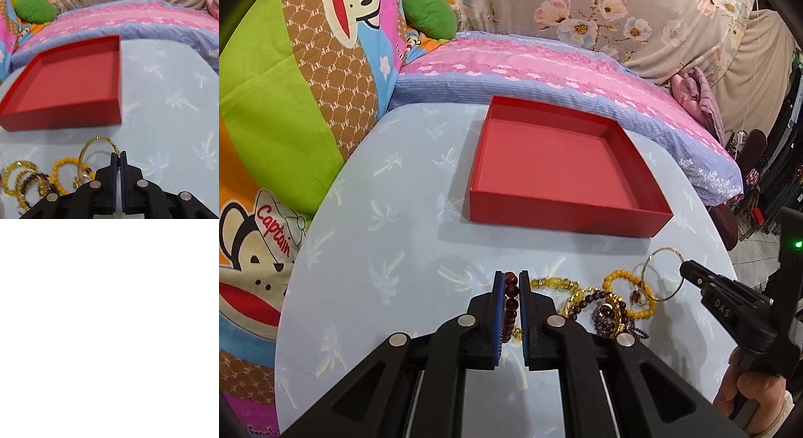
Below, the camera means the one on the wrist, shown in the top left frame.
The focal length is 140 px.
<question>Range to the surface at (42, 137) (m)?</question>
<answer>0.205 m</answer>
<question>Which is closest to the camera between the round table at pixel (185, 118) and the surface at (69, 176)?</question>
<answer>The surface at (69, 176)</answer>
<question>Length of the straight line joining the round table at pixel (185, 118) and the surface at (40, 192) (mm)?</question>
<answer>226 mm</answer>
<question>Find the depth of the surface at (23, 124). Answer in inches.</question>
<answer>8.0 in</answer>
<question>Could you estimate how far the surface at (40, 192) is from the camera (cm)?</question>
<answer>13.8 cm</answer>
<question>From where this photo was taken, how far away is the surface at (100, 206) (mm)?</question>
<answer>61 mm</answer>
